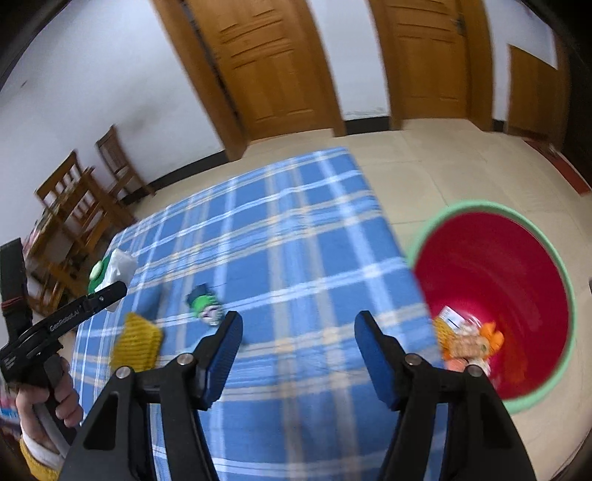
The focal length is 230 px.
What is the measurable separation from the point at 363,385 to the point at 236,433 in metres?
0.107

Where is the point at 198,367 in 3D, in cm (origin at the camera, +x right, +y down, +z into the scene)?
(-3.7, 4.1, 7.2)

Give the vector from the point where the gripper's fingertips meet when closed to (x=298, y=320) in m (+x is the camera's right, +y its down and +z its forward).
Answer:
(0.000, 0.017, 0.056)

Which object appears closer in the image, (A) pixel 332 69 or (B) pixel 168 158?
(A) pixel 332 69

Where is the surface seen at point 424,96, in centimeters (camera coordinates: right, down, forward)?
(105.4, -132.6, 129.1)

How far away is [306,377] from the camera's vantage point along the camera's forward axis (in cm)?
15.4

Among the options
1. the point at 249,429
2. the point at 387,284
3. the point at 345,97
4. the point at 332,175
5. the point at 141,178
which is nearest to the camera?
the point at 249,429

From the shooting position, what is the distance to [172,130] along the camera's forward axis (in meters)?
1.510

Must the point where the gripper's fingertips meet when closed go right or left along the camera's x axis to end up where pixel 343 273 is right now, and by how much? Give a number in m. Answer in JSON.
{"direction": "right", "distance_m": 0.041}

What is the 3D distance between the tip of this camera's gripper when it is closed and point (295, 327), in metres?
0.058

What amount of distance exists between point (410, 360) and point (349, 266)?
5.29 inches

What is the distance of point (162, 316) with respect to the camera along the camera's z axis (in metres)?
0.234

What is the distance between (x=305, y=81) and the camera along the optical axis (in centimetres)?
136.3

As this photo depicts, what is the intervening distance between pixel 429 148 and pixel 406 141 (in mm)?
177

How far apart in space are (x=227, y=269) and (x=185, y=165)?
6.662ft

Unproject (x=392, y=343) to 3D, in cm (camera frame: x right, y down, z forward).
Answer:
(4.0, 3.6, 8.4)

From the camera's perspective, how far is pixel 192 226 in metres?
0.325

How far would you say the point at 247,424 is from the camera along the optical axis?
0.460ft

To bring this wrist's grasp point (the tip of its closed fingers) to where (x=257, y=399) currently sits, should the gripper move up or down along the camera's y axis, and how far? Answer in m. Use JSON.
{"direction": "down", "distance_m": 0.075}

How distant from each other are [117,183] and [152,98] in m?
0.831

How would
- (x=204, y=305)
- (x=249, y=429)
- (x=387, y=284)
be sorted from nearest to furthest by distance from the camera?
(x=249, y=429), (x=387, y=284), (x=204, y=305)

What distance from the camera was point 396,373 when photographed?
0.223ft

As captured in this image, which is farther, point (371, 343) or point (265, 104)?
point (265, 104)

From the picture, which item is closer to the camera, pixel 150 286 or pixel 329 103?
pixel 150 286

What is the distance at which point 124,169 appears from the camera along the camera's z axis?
1.719m

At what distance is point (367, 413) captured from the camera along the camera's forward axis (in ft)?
0.409

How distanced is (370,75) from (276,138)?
3.237 ft
